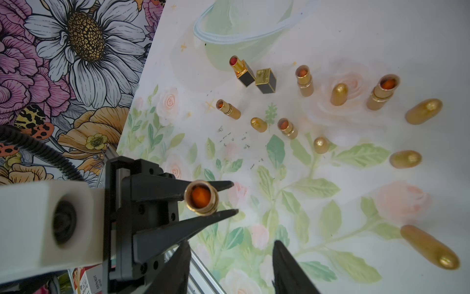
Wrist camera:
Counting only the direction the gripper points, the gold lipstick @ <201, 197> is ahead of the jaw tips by 3.5 cm.
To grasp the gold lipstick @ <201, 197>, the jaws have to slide left.
